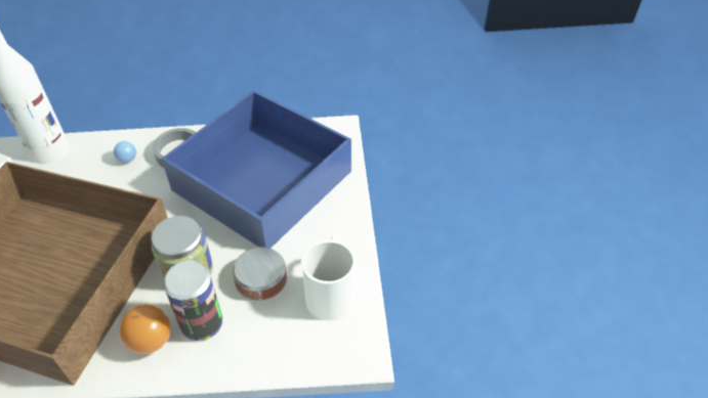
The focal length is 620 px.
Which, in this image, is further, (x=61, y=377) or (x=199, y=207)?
(x=199, y=207)

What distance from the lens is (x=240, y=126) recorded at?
3.922 ft

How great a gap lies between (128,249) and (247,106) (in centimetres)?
39.0

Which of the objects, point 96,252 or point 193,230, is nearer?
point 193,230

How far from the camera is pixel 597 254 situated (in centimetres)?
217.7

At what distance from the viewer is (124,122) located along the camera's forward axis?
264.7cm

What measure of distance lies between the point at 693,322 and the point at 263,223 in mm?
1620

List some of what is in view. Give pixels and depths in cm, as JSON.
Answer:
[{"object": "ball", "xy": [124, 151], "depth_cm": 113.8}, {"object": "bottle", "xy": [21, 95], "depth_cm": 105.1}, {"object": "jar", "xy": [179, 244], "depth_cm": 91.3}]

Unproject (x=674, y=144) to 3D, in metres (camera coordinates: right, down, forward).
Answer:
(1.276, -0.216, 2.549)

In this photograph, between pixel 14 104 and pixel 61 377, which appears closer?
pixel 61 377

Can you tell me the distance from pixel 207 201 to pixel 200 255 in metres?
0.143

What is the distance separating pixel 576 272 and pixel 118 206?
5.245ft

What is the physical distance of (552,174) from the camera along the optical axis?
243.6 centimetres

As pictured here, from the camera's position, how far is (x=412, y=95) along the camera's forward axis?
2764mm

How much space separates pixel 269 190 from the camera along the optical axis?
43.93 inches

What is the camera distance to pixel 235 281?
3.130 feet

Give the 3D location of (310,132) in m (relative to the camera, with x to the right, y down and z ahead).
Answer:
(-0.081, -0.124, 1.148)

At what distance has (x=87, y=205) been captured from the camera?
1072 millimetres
